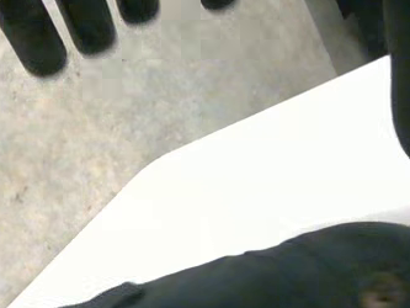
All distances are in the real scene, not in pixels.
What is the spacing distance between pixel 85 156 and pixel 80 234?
13.7cm

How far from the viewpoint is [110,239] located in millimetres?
632

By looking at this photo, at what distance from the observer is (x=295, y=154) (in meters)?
0.499

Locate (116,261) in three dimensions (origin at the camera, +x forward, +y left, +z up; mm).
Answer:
(545, 99, -119)

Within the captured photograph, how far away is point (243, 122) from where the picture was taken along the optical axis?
0.739m

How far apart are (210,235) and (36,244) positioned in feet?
1.233

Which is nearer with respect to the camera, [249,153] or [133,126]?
[249,153]

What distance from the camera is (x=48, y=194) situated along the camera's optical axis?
75.4cm

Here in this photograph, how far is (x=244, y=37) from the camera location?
1.243m

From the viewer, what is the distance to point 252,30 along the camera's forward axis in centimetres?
128.1

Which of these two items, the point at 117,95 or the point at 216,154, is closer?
the point at 216,154

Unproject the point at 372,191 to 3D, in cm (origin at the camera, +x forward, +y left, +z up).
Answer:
(34.9, -12.0, -2.7)

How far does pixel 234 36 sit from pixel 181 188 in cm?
68.1

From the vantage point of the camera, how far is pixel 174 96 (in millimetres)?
1005

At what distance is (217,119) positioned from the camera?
1.076 meters

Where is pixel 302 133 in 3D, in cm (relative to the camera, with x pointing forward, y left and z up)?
(54.2, -10.9, 2.3)

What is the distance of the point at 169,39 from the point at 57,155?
396 millimetres

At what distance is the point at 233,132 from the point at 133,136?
255mm

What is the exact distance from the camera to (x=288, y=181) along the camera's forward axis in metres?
0.452

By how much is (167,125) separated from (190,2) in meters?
0.342

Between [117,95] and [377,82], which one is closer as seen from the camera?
[377,82]
